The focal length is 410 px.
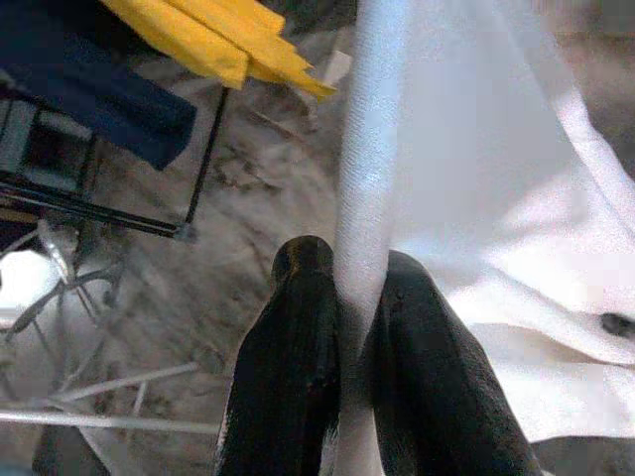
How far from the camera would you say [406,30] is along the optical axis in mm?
71

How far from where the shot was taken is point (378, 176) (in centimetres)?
6.9

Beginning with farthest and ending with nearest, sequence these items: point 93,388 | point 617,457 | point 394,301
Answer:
point 93,388, point 617,457, point 394,301

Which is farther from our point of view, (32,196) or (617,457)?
(32,196)

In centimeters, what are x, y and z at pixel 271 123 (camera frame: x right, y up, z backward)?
(-13.2, 31.0, -109.1)

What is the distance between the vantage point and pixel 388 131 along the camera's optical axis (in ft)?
0.226

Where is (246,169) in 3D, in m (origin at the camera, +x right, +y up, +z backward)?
(-0.203, 0.189, -1.112)

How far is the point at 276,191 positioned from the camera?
103.9cm

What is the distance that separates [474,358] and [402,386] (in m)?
0.012

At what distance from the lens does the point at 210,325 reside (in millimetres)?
1076

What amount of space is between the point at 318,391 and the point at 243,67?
25.49 inches

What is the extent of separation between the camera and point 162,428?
74.8cm

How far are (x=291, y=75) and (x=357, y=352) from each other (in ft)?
2.617

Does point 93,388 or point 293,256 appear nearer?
point 293,256

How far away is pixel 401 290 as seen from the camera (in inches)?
2.74

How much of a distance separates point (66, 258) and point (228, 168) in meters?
0.591

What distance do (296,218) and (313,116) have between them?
26.6 centimetres

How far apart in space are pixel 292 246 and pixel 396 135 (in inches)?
1.22

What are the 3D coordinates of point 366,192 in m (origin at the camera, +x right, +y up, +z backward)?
(0.008, 0.008, -0.069)

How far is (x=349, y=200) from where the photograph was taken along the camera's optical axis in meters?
0.070

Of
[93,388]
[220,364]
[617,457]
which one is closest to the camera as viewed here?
[617,457]

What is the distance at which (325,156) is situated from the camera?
975 mm

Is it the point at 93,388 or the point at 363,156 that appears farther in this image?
the point at 93,388
